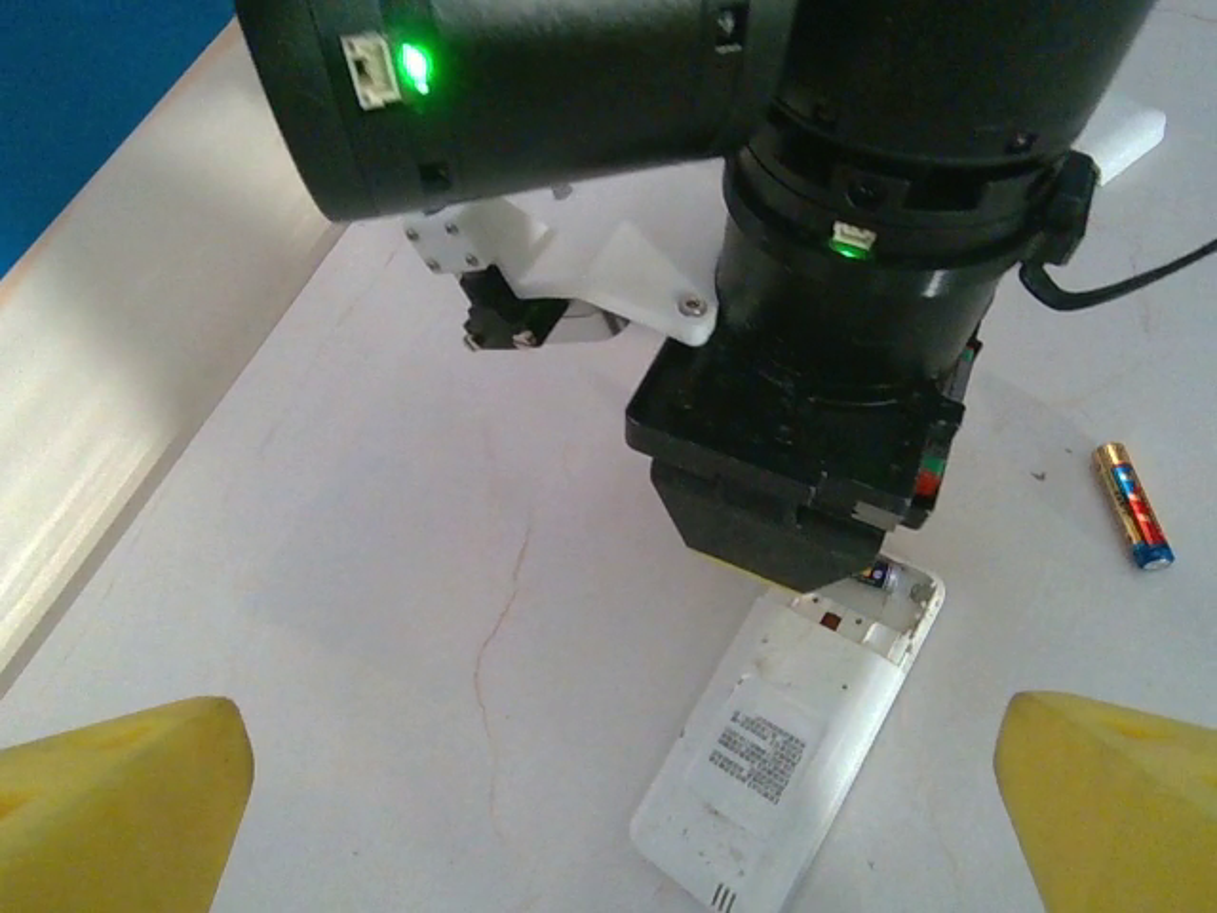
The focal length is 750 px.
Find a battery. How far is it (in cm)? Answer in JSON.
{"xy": [1151, 550], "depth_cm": 22.8}
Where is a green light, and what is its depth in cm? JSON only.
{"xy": [415, 65], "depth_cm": 8.0}
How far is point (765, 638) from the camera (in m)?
0.254
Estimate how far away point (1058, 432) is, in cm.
26.4
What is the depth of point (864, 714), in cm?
23.0
